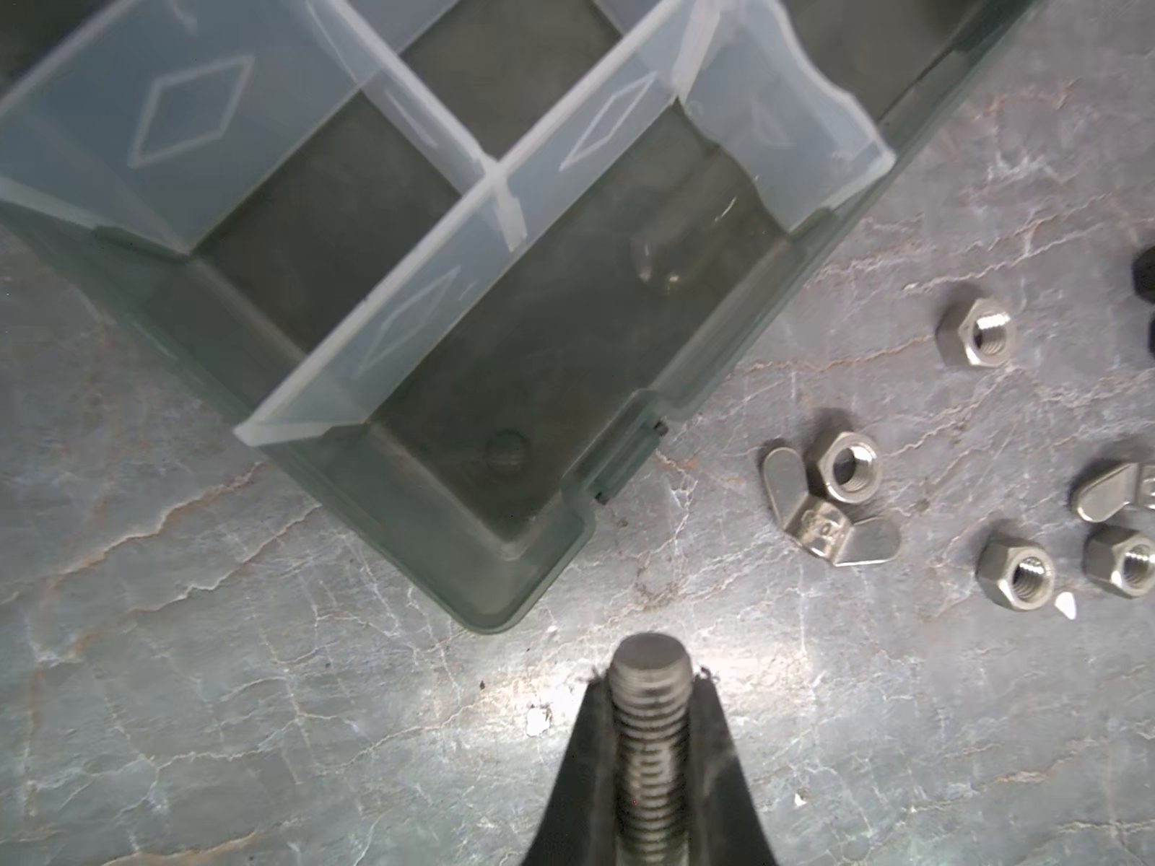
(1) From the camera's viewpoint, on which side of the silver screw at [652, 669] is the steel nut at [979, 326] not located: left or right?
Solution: left
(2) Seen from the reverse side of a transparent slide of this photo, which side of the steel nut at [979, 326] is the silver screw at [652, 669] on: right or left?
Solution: right
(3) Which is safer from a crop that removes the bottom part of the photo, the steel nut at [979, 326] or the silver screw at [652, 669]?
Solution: the steel nut
